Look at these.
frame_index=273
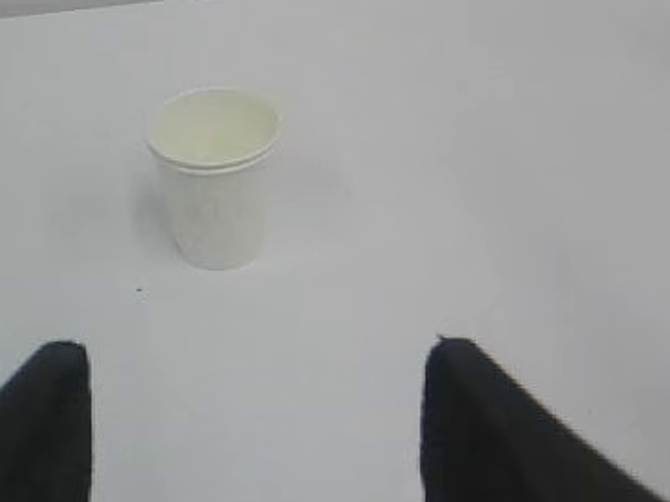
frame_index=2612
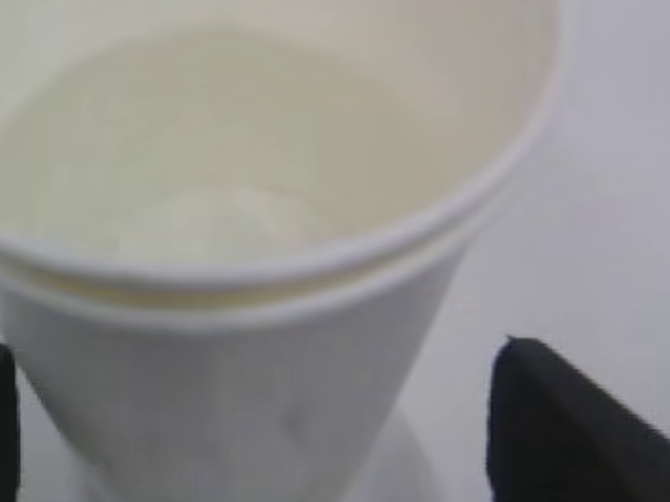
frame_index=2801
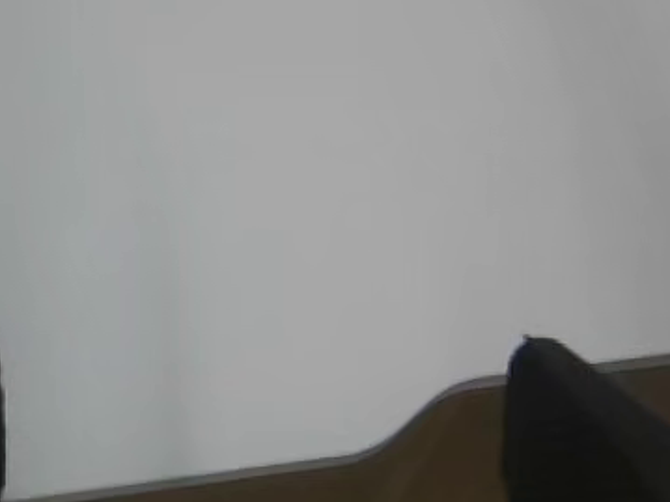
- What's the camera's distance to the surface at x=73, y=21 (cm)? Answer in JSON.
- {"estimate_cm": 47}
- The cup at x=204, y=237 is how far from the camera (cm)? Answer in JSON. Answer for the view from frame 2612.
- {"estimate_cm": 16}
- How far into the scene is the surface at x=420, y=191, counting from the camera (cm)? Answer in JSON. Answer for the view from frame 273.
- {"estimate_cm": 60}
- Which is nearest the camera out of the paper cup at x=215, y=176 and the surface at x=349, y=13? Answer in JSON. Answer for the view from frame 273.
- {"estimate": "paper cup at x=215, y=176"}
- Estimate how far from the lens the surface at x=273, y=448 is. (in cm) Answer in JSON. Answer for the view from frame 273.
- {"estimate_cm": 45}
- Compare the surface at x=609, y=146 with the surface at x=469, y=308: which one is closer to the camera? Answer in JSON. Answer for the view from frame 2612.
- {"estimate": "surface at x=469, y=308"}
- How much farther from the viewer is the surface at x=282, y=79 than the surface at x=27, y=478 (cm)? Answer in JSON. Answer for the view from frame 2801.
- {"estimate_cm": 10}
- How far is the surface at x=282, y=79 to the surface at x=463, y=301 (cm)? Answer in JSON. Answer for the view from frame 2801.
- {"estimate_cm": 14}
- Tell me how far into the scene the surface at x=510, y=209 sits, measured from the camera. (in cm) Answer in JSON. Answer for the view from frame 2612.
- {"estimate_cm": 19}
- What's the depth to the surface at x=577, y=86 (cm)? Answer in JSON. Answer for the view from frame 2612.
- {"estimate_cm": 22}
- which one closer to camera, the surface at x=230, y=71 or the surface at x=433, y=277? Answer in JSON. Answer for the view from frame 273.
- {"estimate": "surface at x=433, y=277"}
